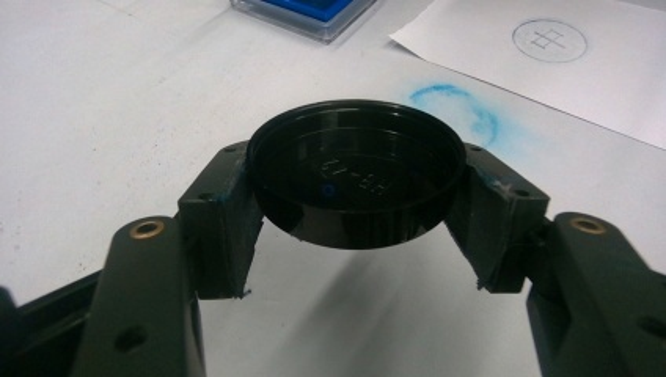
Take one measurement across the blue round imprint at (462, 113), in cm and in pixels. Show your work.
Actual span ~ 4.6 cm
Edge pixels: (426, 87), (496, 138)
Apparent span = sqrt((496 - 426)**2 + (138 - 87)**2) = 87 px
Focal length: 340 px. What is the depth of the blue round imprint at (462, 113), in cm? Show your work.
Distance = focal length * actual span / apparent span = 340 * 4.6 / 87 = 18.0 cm
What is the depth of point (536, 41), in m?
0.197
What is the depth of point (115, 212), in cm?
15.8
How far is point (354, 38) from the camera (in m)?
0.213
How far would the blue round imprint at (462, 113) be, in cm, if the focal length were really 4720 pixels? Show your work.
Distance = focal length * actual span / apparent span = 4720 * 4.6 / 87 = 249.6 cm
